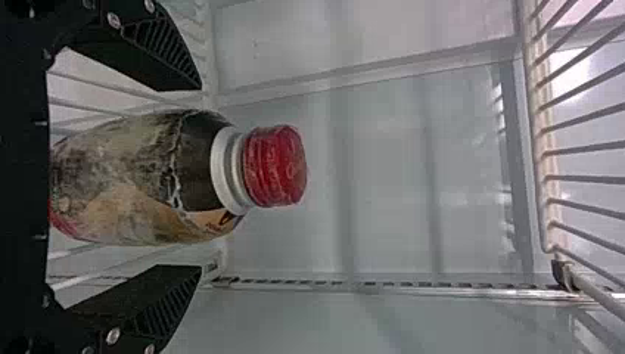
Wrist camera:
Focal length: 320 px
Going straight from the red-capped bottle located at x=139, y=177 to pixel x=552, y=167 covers 26 centimeters.
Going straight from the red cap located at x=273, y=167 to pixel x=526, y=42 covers 23 centimeters.
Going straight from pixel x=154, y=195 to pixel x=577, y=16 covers 31 centimeters.
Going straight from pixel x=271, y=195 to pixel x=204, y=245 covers 19 centimeters.
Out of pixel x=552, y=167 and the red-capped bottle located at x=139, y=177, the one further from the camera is pixel x=552, y=167.
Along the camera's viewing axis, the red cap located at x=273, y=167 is 13 centimeters out.
